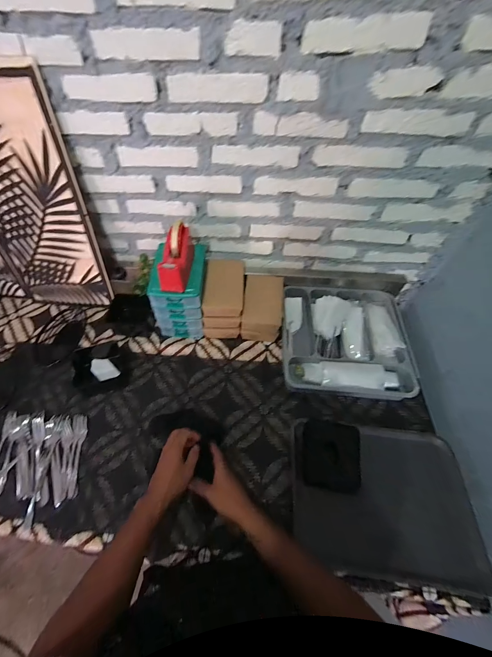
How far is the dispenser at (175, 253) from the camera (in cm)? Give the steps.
Edge pixels: (183, 222), (167, 292)
True span ≈ 17.9 cm
Apparent span = √((183 − 167)² + (292 − 222)²) = 72 px
Focal length ≈ 280 px
Distance = focal length × true span / apparent span = 280 × 17.9 / 72 = 69.6 cm
